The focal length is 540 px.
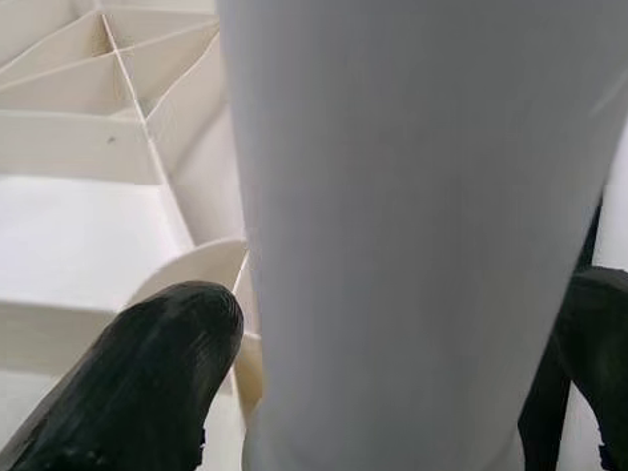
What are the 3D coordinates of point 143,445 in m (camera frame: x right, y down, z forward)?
(-0.020, 0.024, 0.062)

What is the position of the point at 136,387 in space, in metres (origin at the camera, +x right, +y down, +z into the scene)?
(-0.021, 0.018, 0.065)

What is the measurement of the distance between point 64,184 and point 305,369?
219 mm

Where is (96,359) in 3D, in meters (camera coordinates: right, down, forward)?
(-0.027, 0.015, 0.067)

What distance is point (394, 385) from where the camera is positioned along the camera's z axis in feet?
0.18

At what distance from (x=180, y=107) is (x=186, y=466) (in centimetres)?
23.4

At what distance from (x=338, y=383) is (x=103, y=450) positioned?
0.086 ft

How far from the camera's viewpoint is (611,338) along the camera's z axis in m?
0.07

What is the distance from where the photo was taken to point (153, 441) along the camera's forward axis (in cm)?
6.4

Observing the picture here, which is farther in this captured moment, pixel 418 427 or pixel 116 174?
pixel 116 174

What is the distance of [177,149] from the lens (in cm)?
25.6

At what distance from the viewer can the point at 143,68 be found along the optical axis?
1.051ft

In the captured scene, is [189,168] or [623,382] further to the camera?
[189,168]

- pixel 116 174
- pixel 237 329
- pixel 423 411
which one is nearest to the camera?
pixel 423 411

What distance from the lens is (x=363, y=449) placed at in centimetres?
6.3

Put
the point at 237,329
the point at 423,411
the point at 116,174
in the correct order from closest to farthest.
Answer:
the point at 423,411, the point at 237,329, the point at 116,174

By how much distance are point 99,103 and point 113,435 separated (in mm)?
272

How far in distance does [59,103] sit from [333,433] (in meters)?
0.28

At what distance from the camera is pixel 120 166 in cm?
24.2

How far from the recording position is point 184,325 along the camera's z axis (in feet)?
0.25

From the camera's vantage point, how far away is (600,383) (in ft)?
0.24

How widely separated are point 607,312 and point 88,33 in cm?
37.9

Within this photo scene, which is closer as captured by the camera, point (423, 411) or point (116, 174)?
point (423, 411)
